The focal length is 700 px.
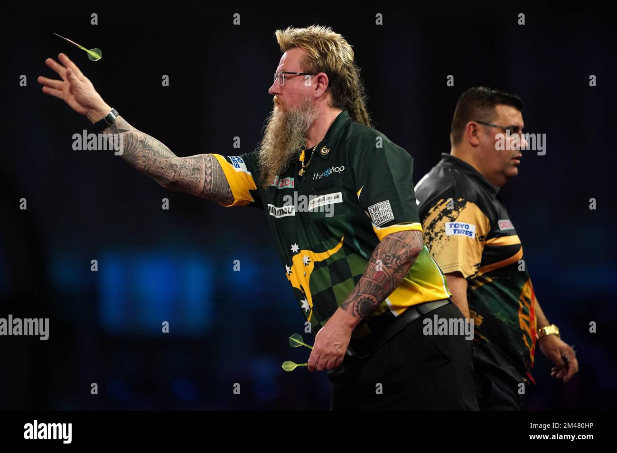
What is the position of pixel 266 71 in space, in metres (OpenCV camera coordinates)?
(-0.27, -1.02, 4.62)

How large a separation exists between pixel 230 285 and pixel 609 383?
2.50 metres

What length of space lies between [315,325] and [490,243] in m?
0.97

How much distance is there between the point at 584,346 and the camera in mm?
4520

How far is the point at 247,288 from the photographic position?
449 cm

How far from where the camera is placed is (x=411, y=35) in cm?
458

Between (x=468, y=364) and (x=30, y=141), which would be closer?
(x=468, y=364)

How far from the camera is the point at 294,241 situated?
2.34 metres

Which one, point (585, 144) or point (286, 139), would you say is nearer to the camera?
point (286, 139)

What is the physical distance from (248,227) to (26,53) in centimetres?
176

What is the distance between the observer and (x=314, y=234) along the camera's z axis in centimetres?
230

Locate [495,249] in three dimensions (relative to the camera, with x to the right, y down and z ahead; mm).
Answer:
(776, 95, 2920)

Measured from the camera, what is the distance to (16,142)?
4.38 metres

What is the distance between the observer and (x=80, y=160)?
4.46m

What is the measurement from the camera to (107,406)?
4254 mm

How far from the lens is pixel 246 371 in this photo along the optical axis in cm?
441

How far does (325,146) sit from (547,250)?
2.73 meters

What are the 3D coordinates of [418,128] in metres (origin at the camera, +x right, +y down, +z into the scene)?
(0.73, -0.65, 4.66)

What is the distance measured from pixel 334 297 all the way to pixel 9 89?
3.05 metres

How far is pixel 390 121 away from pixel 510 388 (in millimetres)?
2202

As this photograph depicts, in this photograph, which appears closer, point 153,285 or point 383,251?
point 383,251
